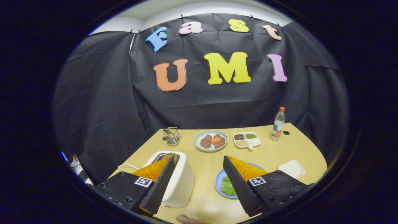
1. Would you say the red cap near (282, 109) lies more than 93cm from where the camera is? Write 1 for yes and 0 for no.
0
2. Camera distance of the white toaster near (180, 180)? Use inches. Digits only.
7.4
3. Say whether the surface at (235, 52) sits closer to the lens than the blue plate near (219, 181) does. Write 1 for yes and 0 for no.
0
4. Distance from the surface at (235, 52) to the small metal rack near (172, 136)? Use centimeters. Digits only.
87.1
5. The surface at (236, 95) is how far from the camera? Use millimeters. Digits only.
756
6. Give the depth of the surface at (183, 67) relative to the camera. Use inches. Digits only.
29.1
